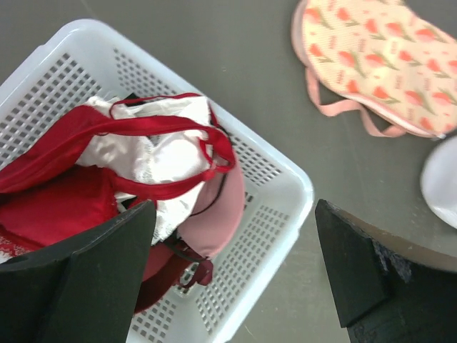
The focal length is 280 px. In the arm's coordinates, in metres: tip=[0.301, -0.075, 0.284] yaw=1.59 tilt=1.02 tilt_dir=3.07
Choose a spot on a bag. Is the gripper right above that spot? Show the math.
Bag: at (380, 56)
Spot straight below the gripper: (211, 210)
Gap right in the picture ≈ 0.263 m
Gap up in the picture ≈ 0.239 m
Picture right, in the arm's axes = (cos(yaw), sin(yaw)) = (cos(1.59), sin(1.59)) = (-0.019, 1.000)
Picture up, in the arm's axes = (-sin(yaw), cos(yaw)) = (-1.000, -0.019)
Move = gap right × picture right + gap up × picture up = 0.263 × (-0.019, 1.000) + 0.239 × (-1.000, -0.019) = (-0.244, 0.258) m
Target = tip + move = (0.301, -0.075) + (-0.244, 0.258) = (0.057, 0.183) m
Length of the move = √((-0.244)² + 0.258²) = 0.355 m
Lined up (within 0.02 m)? 0.355 ≥ 0.02, so no
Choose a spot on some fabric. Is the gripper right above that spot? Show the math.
Fabric: at (162, 158)
Spot straight below the gripper: (211, 210)
Gap right in the picture ≈ -0.052 m
Gap up in the picture ≈ 0.047 m
Picture right, in the arm's axes = (cos(yaw), sin(yaw)) = (cos(1.59), sin(1.59)) = (-0.019, 1.000)
Picture up, in the arm's axes = (-sin(yaw), cos(yaw)) = (-1.000, -0.019)
Move = gap right × picture right + gap up × picture up = -0.052 × (-0.019, 1.000) + 0.047 × (-1.000, -0.019) = (-0.046, -0.053) m
Target = tip + move = (0.301, -0.075) + (-0.046, -0.053) = (0.255, -0.128) m
Length of the move = √((-0.046)² + (-0.053)²) = 0.070 m
Lined up (within 0.02 m)? 0.070 ≥ 0.02, so no
